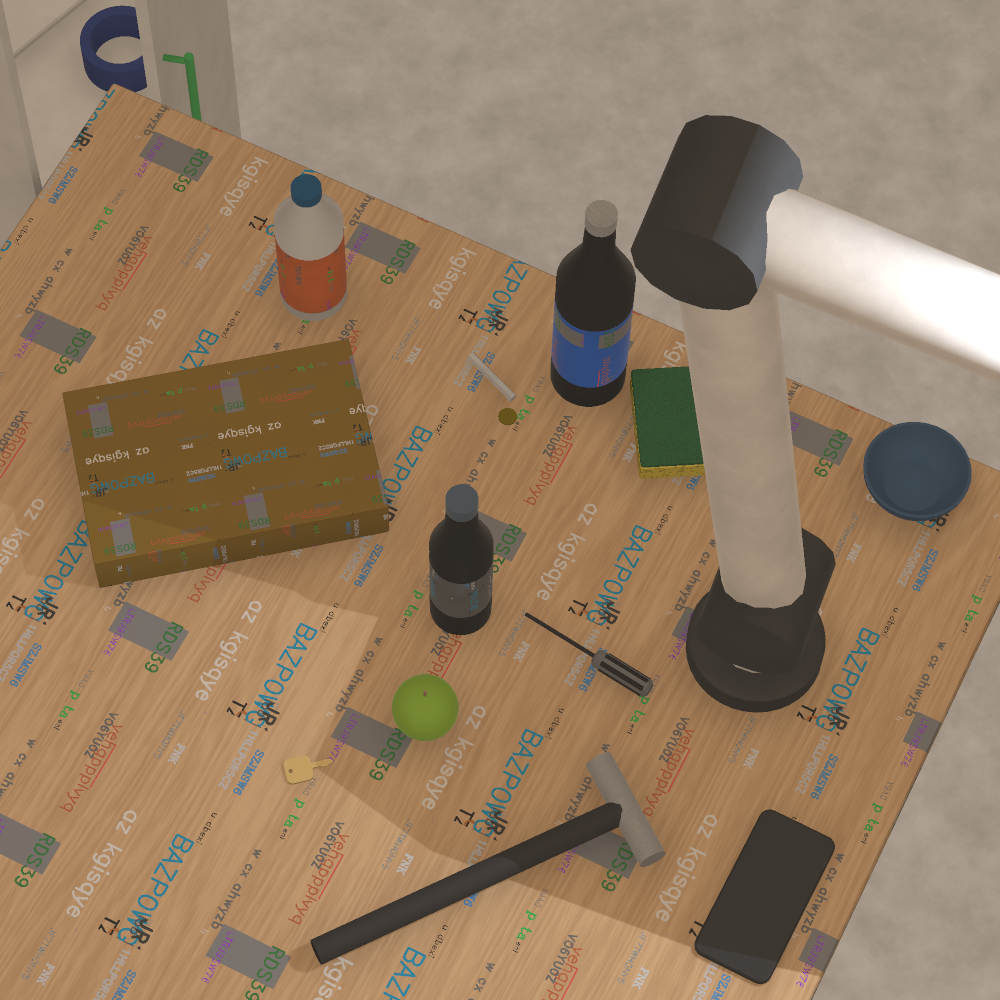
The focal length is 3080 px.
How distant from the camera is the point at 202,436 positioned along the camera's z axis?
299.4cm

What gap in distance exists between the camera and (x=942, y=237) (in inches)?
165.84

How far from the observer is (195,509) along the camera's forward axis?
2958 mm

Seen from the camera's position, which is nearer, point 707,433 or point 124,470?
point 707,433

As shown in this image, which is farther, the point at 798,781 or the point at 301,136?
the point at 301,136

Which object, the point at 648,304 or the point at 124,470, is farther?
the point at 648,304

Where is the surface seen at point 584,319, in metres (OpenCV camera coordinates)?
(0.080, -0.172, 2.928)

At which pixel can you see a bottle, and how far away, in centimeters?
(593, 313), 291.5 centimeters

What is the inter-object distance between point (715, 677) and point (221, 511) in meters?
0.499

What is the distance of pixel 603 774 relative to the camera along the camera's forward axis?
2873 mm

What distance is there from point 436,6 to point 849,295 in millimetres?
2174

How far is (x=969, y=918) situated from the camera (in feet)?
12.366

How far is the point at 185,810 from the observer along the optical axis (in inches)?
113.29

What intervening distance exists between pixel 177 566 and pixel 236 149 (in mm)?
492

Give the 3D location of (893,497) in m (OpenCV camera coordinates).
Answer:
(0.388, -0.002, 3.034)

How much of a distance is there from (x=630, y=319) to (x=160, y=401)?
18.36 inches

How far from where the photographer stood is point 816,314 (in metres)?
4.154

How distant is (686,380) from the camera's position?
305.9 centimetres

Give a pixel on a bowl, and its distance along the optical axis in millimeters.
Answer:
(917, 471), 3048 millimeters
